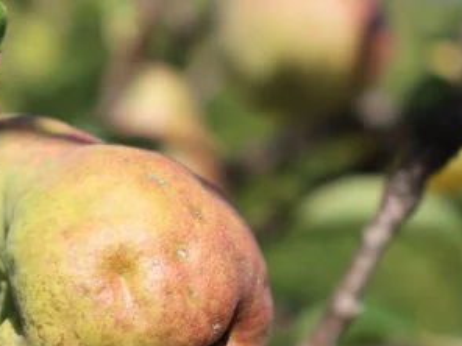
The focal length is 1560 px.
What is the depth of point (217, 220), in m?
0.308
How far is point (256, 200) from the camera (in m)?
0.587
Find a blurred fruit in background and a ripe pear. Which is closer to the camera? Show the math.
Blurred fruit in background: pixel (167, 119), depth ≈ 59.1 cm
Ripe pear: pixel (106, 293), depth ≈ 30.0 cm
Comparison: 30.0 < 59.1
Answer: ripe pear
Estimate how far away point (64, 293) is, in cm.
30.2
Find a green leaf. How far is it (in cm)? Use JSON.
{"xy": [366, 204], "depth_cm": 49.6}
